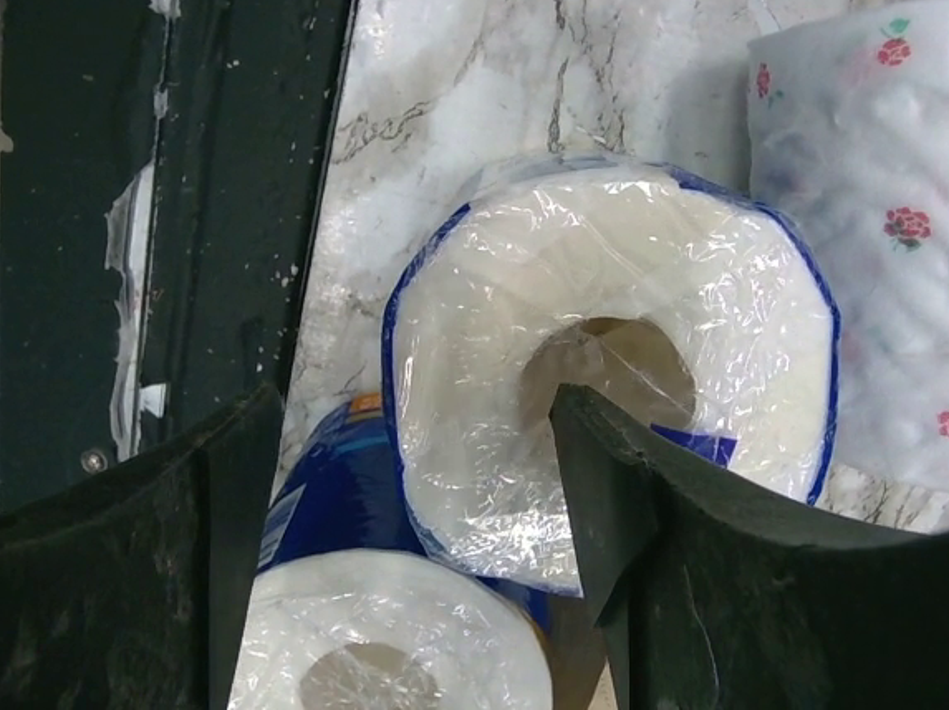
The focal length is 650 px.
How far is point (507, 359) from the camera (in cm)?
14.3
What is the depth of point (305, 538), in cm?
18.5
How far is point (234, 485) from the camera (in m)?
0.115
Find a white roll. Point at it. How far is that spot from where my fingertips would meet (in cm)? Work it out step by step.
Where the fingertips would meet: pixel (417, 396), depth ~ 14.9 cm
White roll: pixel (615, 275), depth ~ 13.5 cm
Forward = object depth - fingertip depth = 13.5 - 14.9 = -1.4 cm
Right of the fingertips ~ 4.2 cm
Down from the fingertips ~ -2.7 cm
Distance = sqrt(forward**2 + right**2 + down**2) = sqrt((-1.4)**2 + 4.2**2 + (-2.7)**2) = 5.2 cm
